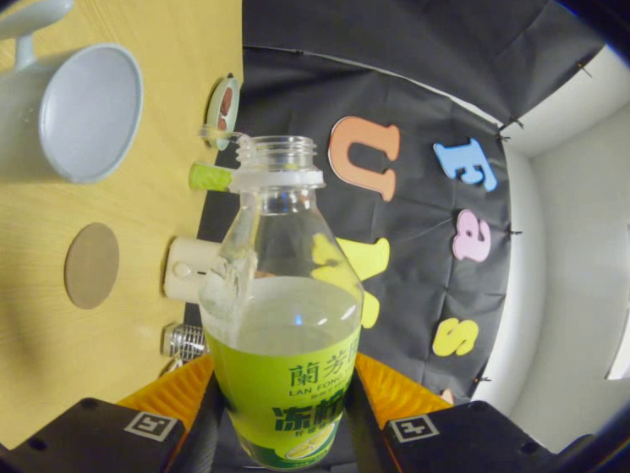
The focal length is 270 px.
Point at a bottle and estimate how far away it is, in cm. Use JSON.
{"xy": [283, 294], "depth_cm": 8.5}
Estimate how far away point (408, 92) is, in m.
0.896
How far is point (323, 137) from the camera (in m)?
0.838
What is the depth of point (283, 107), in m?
0.806
